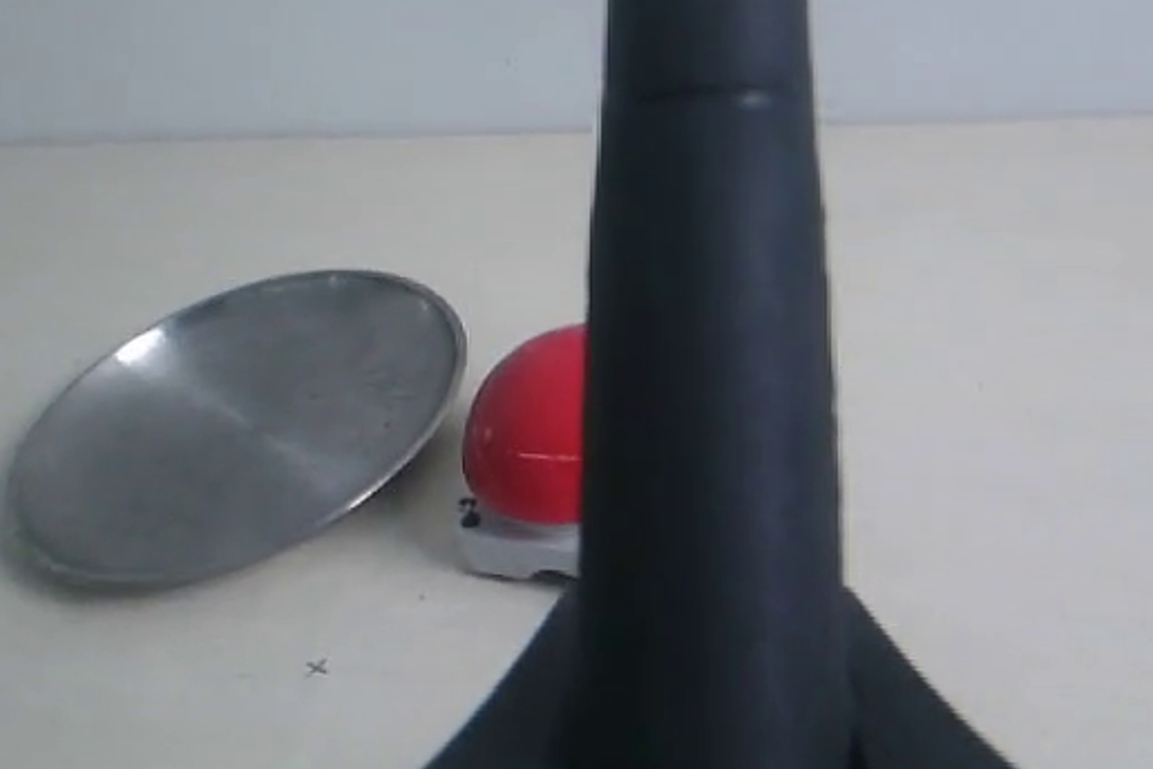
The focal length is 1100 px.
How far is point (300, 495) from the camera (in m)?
0.451
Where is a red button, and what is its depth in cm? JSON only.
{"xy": [523, 425], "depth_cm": 37.2}
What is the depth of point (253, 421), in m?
0.494
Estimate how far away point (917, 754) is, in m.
0.079
